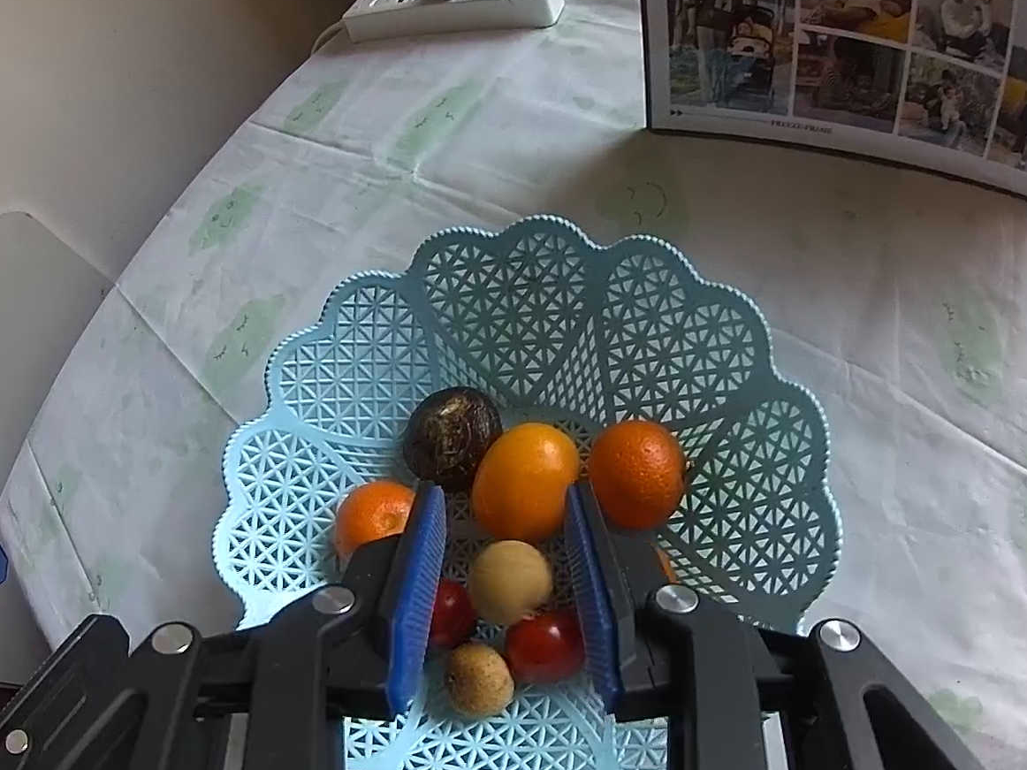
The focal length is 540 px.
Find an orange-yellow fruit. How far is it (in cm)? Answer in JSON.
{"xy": [528, 478], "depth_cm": 18.2}
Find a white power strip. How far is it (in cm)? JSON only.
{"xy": [457, 5], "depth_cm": 36.0}
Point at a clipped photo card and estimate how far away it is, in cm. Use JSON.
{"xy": [872, 41], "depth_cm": 19.6}
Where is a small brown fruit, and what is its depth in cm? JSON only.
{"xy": [479, 677], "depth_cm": 16.3}
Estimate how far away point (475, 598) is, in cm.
18.2
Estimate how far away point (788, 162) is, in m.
0.26
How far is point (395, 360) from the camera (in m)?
0.23
